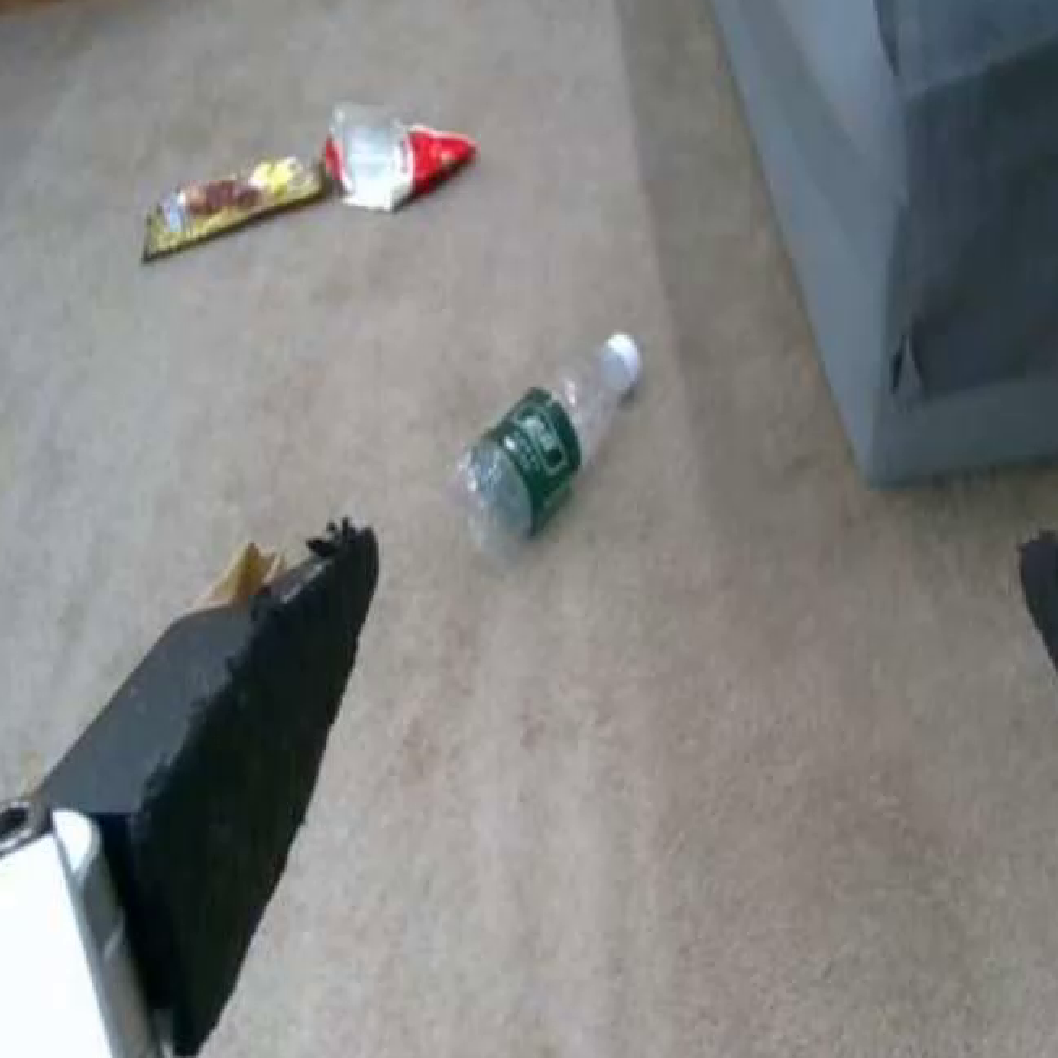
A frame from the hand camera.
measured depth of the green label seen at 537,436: 55.1 cm
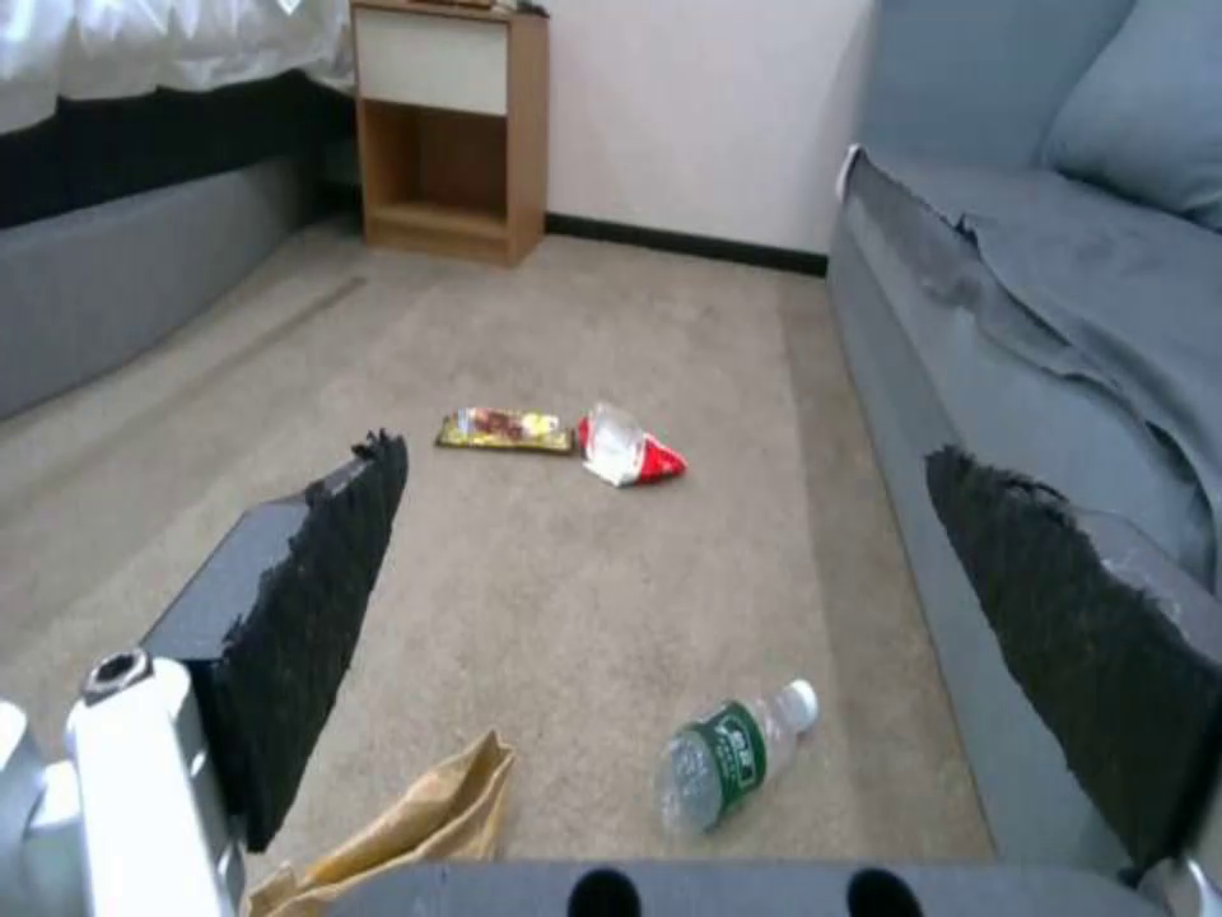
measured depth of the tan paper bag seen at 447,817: 45.5 cm
